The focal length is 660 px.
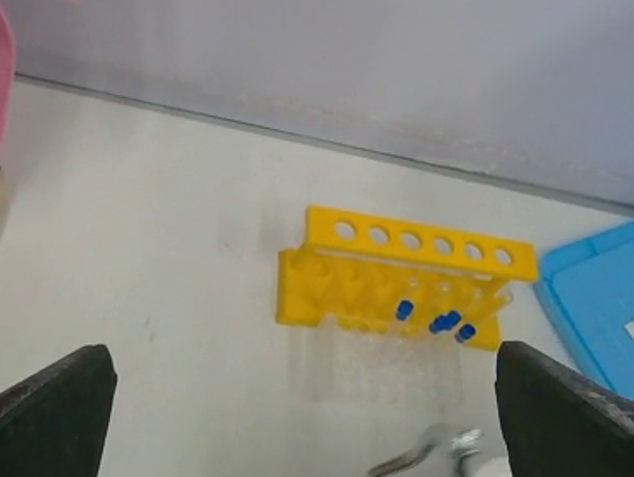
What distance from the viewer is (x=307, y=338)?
62.5 cm

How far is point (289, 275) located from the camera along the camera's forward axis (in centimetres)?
64.1

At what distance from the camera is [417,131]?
769 mm

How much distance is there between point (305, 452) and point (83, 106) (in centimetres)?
41.4

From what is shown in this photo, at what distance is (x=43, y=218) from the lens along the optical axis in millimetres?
607

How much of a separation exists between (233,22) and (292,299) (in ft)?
0.896

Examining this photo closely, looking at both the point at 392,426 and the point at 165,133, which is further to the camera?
the point at 165,133

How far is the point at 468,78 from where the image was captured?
2.320ft

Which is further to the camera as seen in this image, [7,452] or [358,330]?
[358,330]

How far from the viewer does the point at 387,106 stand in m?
0.739

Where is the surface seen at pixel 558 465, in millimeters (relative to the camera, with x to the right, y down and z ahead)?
(41, 38, 110)

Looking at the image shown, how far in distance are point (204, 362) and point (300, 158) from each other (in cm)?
26.5

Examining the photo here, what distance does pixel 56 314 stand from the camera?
1.853ft

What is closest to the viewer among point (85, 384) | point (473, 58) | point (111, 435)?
point (85, 384)

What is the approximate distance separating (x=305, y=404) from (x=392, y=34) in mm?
366

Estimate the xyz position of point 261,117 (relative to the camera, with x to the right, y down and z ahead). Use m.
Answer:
(-0.062, -0.133, 0.745)

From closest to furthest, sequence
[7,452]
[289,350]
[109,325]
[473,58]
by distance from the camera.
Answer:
[7,452] < [109,325] < [289,350] < [473,58]

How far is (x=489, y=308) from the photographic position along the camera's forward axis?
0.642m

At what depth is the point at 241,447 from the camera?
21.81 inches

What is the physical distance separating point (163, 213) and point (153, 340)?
0.135m

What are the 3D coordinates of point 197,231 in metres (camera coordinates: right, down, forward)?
(-0.118, -0.006, 0.651)

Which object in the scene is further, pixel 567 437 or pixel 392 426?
pixel 392 426

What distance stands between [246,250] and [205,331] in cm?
9.8
